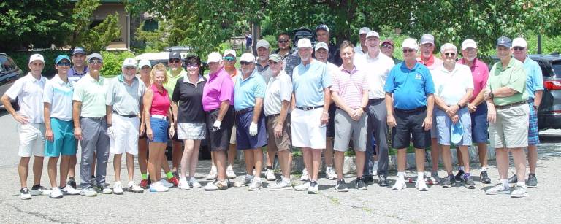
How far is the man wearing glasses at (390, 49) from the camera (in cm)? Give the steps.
Edge pixels: (384, 40), (395, 64)
Real span ≈ 35.9 cm
Span in pixels = √((395 − 384)² + (64 − 40)²) = 26 px
Focal length ≈ 780 px
Depth = focal length × real span / span in pixels = 780 × 35.9 / 26 = 1077.0 cm
